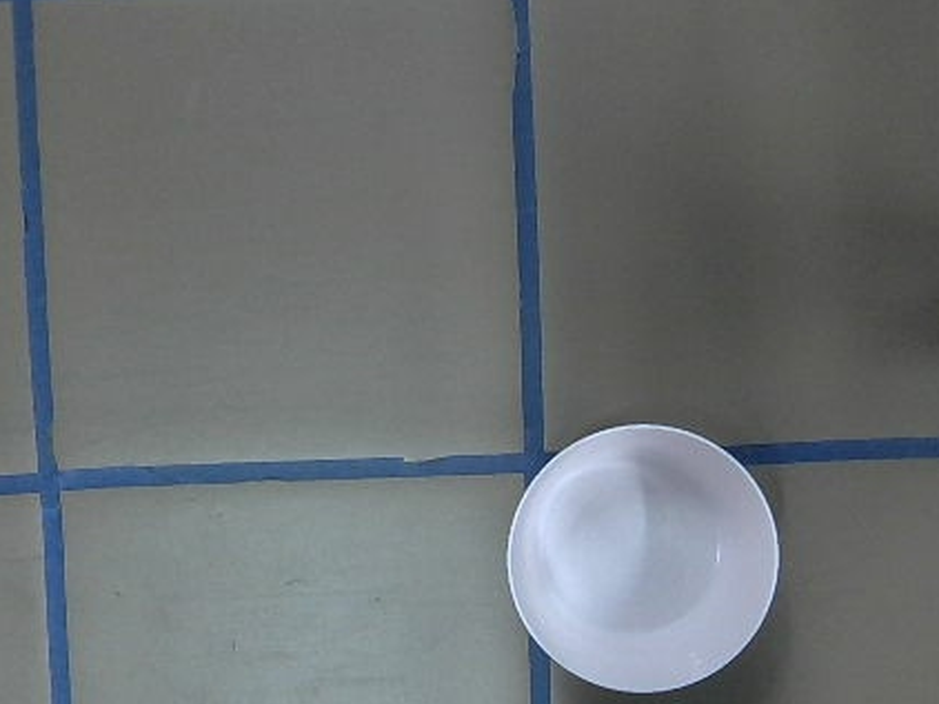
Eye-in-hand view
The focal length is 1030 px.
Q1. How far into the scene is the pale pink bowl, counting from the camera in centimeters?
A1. 49.8 cm.

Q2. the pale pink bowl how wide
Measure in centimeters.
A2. 12.3 cm.

